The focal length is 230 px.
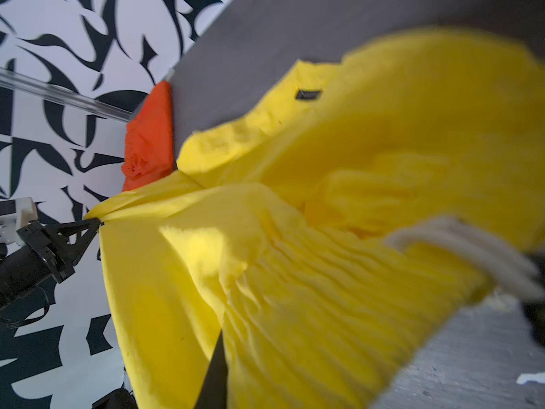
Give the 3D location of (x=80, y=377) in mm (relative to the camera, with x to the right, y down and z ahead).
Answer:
(-549, 465, 595)

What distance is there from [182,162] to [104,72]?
1.502ft

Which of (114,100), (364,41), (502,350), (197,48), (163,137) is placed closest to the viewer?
(502,350)

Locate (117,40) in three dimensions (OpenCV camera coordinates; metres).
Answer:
(-0.382, -0.379, 0.529)

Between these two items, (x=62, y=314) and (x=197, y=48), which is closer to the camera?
(x=197, y=48)

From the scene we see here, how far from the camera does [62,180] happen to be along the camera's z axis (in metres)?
0.63

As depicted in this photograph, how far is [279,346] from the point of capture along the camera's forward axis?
0.07 meters

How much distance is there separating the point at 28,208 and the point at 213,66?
0.41 m

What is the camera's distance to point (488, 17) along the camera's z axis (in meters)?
0.22

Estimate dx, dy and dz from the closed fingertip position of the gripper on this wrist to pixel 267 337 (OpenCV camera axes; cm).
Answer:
(1.0, -1.0, -1.7)

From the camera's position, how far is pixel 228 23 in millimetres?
447

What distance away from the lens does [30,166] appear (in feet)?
1.90

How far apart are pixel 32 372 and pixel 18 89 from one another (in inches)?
28.43

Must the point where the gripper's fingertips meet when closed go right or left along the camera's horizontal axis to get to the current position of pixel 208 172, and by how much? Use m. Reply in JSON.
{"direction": "left", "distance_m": 0.100}

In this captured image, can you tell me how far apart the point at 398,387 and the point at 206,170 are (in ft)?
1.18

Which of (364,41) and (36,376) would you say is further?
(36,376)

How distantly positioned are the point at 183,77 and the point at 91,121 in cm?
43.0

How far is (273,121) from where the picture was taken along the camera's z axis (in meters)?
0.35

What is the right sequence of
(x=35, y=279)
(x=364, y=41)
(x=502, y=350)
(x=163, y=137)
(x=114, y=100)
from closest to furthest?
1. (x=502, y=350)
2. (x=364, y=41)
3. (x=35, y=279)
4. (x=163, y=137)
5. (x=114, y=100)

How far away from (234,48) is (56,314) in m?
0.79

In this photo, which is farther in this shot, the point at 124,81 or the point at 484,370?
the point at 124,81

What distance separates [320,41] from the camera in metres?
0.32

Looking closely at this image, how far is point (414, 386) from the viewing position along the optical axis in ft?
0.78

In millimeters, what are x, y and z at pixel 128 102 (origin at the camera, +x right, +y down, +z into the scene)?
(-496, -328, 742)

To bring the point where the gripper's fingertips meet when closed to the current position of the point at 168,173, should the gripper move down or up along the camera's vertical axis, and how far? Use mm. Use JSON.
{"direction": "up", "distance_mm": 122}

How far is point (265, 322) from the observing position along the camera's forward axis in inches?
3.19

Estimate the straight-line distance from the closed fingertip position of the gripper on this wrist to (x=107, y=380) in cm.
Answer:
86.7
